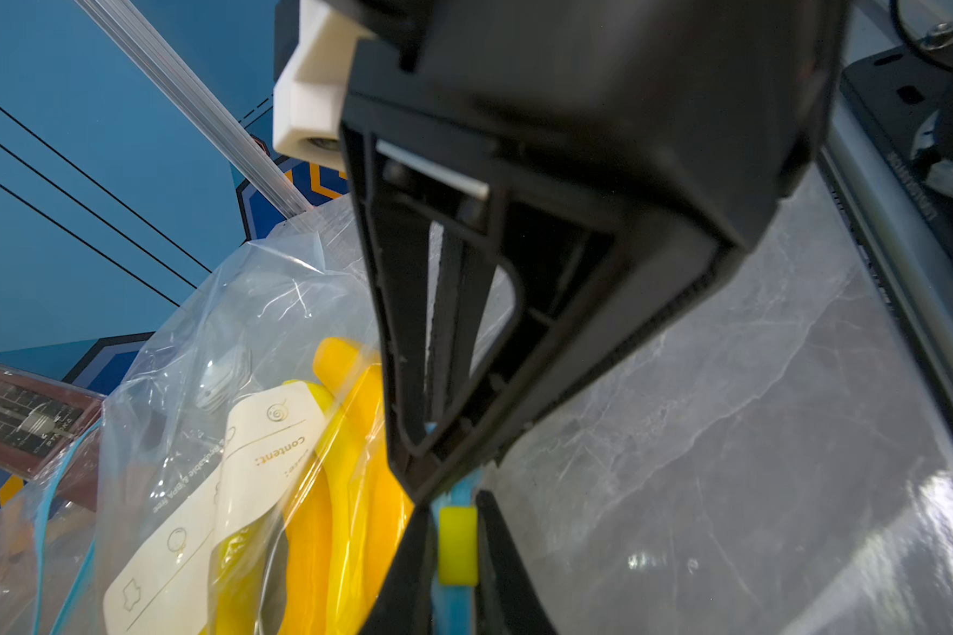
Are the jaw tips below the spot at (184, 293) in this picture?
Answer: yep
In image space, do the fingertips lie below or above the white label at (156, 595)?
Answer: above
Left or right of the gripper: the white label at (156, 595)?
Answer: left
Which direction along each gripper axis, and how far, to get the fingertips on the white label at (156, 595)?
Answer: left by 5.0 inches / down by 3.3 inches / forward by 0.9 inches
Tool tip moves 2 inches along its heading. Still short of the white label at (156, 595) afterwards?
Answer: nope
